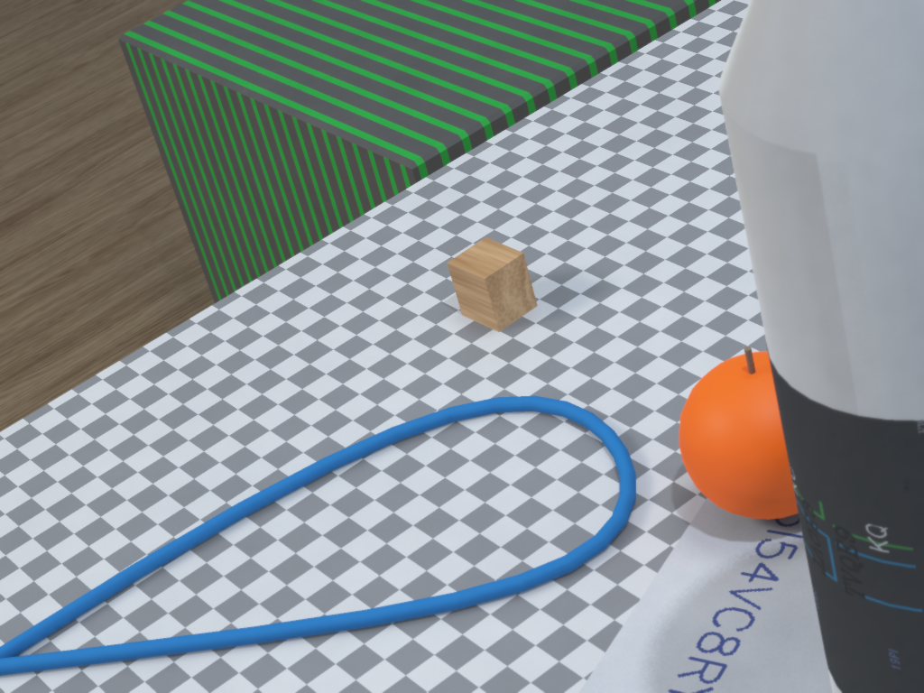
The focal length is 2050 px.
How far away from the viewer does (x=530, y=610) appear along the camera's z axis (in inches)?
28.45

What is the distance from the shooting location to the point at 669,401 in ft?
2.640

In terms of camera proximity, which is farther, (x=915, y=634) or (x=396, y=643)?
(x=396, y=643)

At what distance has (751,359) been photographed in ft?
2.319

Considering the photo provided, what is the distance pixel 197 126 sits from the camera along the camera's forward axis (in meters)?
2.026

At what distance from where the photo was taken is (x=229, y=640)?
741mm

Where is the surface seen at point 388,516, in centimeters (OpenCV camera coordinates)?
(-2.8, 6.5, 78.6)

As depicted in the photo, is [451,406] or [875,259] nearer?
[875,259]

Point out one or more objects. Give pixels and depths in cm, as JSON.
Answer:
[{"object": "block", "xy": [492, 284], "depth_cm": 86.2}]

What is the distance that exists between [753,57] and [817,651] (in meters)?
0.254

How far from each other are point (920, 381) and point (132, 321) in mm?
1992

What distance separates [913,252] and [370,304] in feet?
1.509

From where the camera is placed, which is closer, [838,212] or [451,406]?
[838,212]

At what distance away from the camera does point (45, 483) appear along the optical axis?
2.826 ft

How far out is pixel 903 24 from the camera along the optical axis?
462 mm

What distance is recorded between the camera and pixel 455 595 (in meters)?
0.729

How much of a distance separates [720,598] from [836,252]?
0.791 ft

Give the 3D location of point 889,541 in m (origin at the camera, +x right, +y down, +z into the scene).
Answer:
(0.112, 0.051, 0.537)
